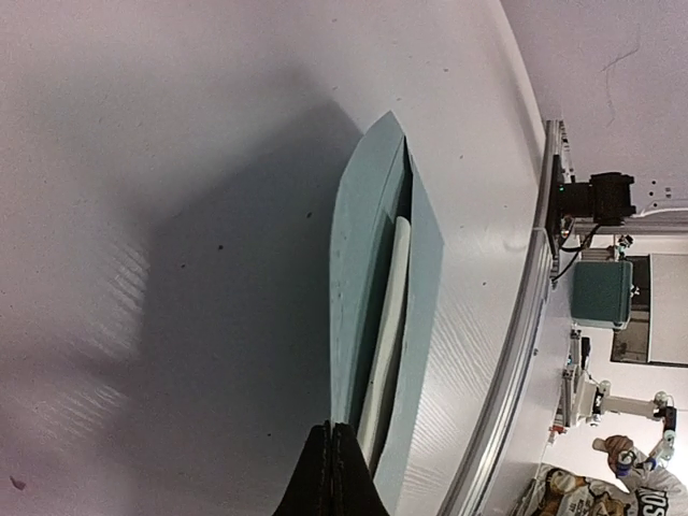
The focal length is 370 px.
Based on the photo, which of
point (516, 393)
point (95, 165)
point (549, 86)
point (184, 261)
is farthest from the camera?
point (549, 86)

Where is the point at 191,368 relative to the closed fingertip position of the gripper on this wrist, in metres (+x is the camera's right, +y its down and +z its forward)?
(-0.054, -0.008, 0.036)

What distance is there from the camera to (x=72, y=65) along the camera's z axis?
0.302ft

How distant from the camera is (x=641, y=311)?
4.233 meters

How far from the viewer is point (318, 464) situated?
0.232 ft

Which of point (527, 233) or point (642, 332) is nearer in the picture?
point (527, 233)

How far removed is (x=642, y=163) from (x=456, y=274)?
0.663 m

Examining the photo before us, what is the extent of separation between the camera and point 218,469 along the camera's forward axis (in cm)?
13.4

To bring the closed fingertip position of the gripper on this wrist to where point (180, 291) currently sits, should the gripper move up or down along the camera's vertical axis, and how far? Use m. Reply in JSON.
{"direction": "up", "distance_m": 0.038}

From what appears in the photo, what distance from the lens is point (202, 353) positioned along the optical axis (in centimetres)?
13.3

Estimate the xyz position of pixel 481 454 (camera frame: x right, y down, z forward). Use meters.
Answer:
(0.164, 0.226, 0.345)

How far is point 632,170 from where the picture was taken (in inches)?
23.73

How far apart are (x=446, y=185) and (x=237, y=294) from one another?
0.195m

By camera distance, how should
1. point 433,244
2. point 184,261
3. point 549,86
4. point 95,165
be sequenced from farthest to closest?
point 549,86, point 433,244, point 184,261, point 95,165

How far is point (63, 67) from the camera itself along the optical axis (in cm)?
9.0

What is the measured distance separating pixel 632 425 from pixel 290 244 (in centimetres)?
450.8

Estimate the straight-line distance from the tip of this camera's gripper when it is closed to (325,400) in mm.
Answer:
91

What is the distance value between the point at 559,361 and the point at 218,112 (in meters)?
0.855

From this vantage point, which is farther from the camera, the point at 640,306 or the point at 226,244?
the point at 640,306

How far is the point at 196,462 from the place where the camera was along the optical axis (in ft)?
0.417

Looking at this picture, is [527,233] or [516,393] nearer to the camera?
[516,393]

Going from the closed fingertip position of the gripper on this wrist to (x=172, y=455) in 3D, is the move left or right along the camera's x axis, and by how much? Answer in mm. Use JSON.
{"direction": "left", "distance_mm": 64}

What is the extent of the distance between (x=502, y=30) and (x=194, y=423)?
585 millimetres

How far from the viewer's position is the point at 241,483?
142mm

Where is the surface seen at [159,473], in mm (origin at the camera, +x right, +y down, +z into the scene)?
(-69, 87, 115)

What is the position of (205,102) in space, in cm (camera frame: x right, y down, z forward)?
(-5.1, -6.0, 13.2)

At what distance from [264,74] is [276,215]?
0.215 ft
